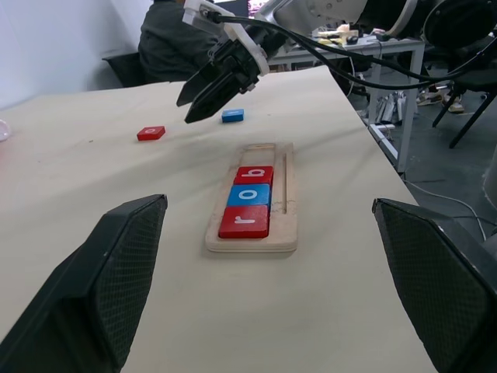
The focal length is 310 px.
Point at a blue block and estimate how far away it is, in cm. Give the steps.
Position in the image: (231, 116)
Edges: (221, 116), (244, 116)
Span in the image = 244 - 221 = 23 px
Real span: about 2.9 cm
Distance = focal length * real span / span in the image = 310 * 2.9 / 23 = 39.1 cm
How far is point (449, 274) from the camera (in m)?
0.064
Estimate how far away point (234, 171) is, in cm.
27.0
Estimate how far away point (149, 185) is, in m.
0.281
